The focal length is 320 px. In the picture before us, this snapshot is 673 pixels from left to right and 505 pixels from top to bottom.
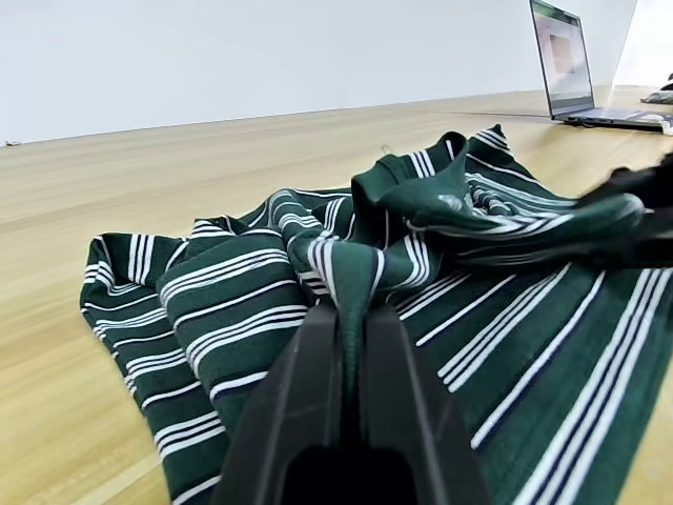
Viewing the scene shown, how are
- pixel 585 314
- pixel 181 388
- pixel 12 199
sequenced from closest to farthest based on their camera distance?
pixel 181 388 < pixel 585 314 < pixel 12 199

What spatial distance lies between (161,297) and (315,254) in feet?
0.23

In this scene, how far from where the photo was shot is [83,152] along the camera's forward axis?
0.46 metres

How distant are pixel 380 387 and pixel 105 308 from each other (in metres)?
0.15

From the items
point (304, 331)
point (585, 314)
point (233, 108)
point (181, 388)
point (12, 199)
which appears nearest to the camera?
point (304, 331)

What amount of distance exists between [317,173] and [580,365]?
32.6 cm

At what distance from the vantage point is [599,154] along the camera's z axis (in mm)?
421

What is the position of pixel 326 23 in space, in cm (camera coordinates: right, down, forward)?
(-3.6, -55.3, 70.6)

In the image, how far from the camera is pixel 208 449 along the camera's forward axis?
9.2 centimetres

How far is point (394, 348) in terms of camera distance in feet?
0.23

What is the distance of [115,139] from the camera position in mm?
526

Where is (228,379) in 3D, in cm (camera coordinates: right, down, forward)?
(-3.5, 3.3, 9.8)

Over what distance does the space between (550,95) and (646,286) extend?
2.096ft

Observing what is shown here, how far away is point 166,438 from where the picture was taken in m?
0.10

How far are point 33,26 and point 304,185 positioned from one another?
51.8cm

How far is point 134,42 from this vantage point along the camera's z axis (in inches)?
21.23

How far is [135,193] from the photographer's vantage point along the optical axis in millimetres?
317

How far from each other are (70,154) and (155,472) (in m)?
0.52

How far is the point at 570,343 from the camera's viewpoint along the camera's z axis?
0.397ft

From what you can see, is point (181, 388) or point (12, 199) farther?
point (12, 199)

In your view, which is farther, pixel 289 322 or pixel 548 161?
pixel 548 161

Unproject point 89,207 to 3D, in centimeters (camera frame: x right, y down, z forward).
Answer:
(-22.5, -5.9, 28.4)

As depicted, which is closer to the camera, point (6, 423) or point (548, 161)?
point (6, 423)
